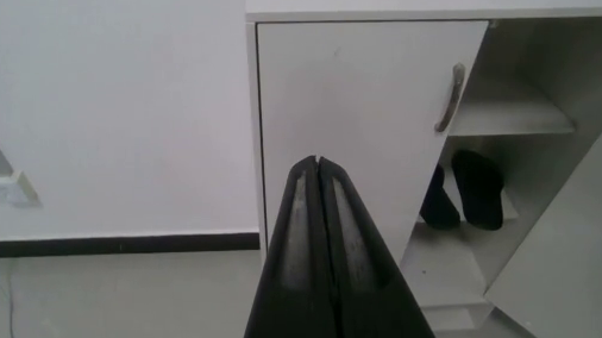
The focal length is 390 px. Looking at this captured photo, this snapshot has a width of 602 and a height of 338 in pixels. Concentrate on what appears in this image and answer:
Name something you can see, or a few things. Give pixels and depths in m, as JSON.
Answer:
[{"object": "open door", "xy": [584, 254], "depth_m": 0.681}]

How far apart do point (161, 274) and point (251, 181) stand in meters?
0.389

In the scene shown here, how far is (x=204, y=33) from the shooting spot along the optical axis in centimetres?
70.8

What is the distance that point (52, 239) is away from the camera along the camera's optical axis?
1.039 meters

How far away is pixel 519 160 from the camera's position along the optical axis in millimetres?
802

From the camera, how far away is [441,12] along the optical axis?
0.416 m

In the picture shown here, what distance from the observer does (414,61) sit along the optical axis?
0.454m

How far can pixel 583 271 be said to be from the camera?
0.695 metres

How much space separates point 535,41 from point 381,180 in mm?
445

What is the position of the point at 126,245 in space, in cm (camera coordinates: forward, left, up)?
(107.2, 49.4, -21.7)

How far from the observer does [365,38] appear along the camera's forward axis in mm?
427

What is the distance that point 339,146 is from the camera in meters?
0.525

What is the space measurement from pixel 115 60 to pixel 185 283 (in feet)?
2.005

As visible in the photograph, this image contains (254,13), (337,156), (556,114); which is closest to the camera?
(254,13)

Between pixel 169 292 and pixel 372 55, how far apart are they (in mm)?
862

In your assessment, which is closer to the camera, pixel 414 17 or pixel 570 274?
pixel 414 17

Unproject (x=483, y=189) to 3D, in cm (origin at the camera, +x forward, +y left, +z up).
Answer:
(82.6, -37.9, -4.4)

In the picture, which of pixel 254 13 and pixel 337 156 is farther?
pixel 337 156
